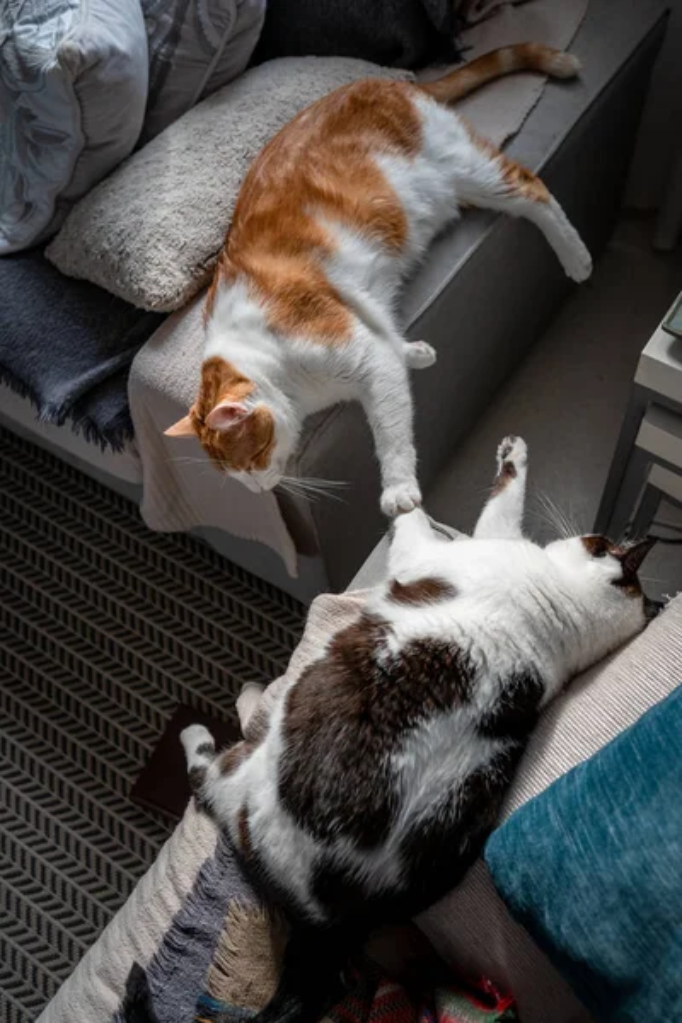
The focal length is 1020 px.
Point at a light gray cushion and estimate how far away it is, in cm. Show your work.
Pixel: (190, 186)
Edge pixels: (87, 278), (343, 57)
Apparent size = sqrt((343 - 87)**2 + (278 - 57)**2) = 338 px
Actual size ~ 36.9 cm
Depth = focal length * actual size / apparent size = 1020 * 36.9 / 338 = 111.4 cm
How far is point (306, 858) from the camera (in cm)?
82.8
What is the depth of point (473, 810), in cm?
81.4
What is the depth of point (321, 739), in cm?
84.4
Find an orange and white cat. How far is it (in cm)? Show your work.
Pixel: (352, 265)
Edge pixels: (222, 469), (508, 46)
Apparent size = sqrt((508 - 222)**2 + (469 - 46)**2) = 511 px
Actual size ~ 54.5 cm
Depth = focal length * actual size / apparent size = 1020 * 54.5 / 511 = 108.8 cm
